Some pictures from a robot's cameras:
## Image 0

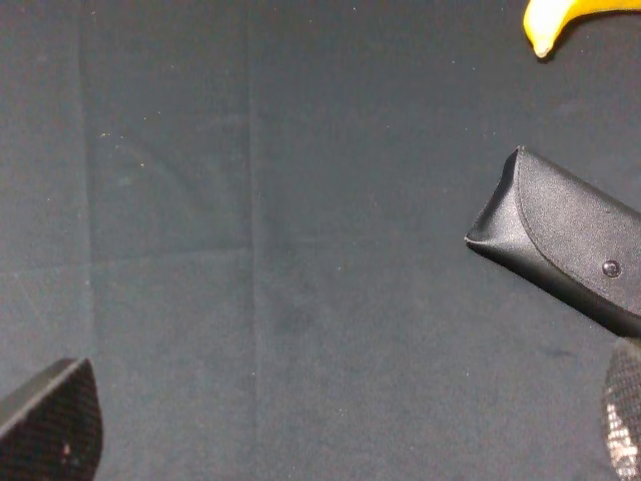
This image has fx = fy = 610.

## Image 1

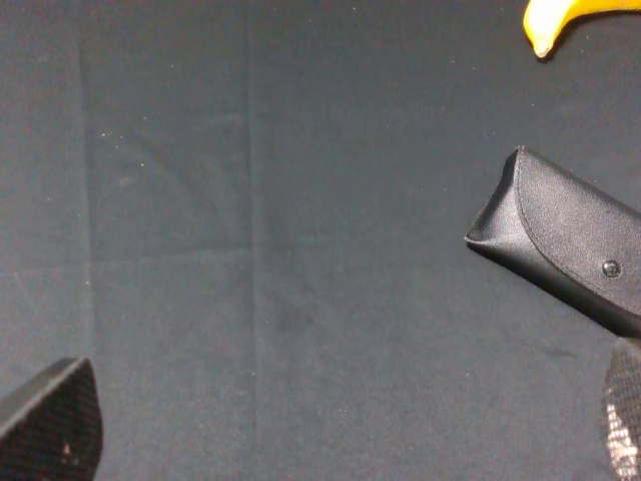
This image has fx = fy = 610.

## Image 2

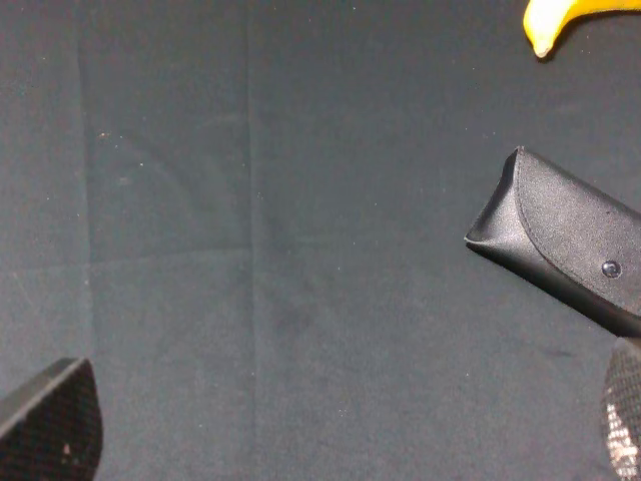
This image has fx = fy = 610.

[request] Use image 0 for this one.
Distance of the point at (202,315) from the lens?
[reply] 0.382 m
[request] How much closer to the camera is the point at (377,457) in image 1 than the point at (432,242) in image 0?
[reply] 0.067 m
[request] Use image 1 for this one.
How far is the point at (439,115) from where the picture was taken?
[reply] 0.462 m
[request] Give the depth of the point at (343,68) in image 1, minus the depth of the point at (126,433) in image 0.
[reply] 0.140 m
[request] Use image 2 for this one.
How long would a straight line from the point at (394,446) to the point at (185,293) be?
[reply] 0.158 m
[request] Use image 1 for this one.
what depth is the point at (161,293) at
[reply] 0.390 m
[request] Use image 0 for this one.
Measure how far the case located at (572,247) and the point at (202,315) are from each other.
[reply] 0.229 m
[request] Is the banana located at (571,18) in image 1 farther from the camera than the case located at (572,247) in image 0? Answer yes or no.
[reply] yes
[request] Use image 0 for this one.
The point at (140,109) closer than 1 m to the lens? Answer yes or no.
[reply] yes
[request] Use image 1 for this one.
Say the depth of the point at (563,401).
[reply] 0.352 m
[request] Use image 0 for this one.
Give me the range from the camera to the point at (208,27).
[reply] 0.513 m
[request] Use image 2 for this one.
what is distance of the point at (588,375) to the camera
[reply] 0.359 m
